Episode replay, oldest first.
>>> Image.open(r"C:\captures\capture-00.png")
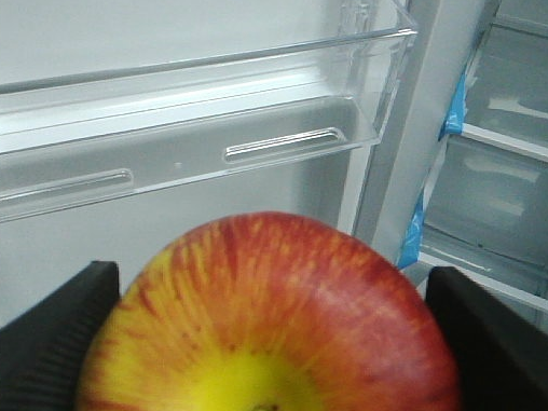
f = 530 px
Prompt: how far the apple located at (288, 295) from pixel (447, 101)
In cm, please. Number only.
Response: 62.3

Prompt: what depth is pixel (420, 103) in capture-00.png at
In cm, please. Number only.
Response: 54.9

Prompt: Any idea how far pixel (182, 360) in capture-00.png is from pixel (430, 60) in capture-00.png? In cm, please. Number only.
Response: 47.6

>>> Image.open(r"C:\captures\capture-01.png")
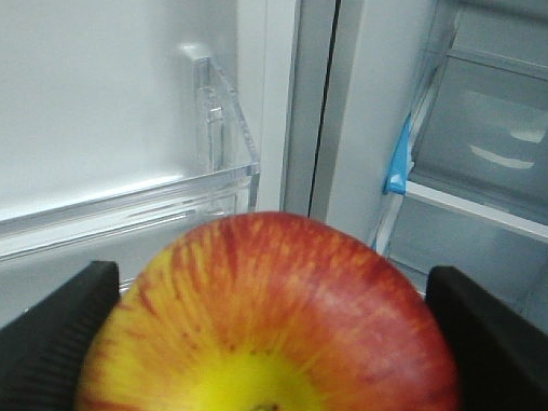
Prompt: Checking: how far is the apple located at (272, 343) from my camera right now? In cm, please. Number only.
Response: 9.0

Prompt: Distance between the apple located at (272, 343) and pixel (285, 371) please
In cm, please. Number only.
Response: 0.5

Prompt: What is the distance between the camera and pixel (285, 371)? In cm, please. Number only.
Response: 9.0

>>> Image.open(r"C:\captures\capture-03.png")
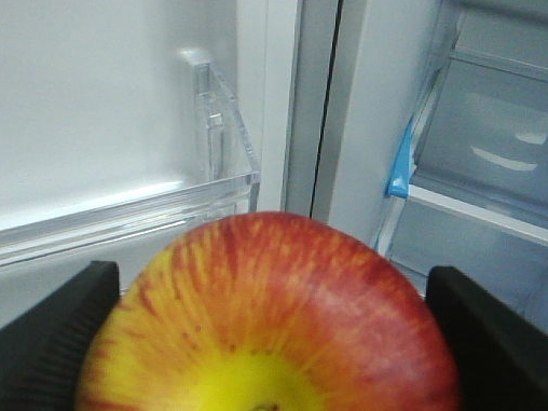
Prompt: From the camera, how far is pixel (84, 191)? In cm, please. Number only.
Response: 28.8

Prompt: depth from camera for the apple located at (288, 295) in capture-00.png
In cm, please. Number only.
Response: 9.2

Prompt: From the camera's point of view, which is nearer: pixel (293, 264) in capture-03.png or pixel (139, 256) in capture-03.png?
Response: pixel (293, 264) in capture-03.png

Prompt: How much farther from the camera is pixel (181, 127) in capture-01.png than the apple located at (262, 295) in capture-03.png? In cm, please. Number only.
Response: 20.0

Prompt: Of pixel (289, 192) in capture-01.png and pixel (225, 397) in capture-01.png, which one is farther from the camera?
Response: pixel (289, 192) in capture-01.png

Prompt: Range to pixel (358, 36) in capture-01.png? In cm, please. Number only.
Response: 33.8

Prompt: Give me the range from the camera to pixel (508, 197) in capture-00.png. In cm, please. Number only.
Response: 118.7

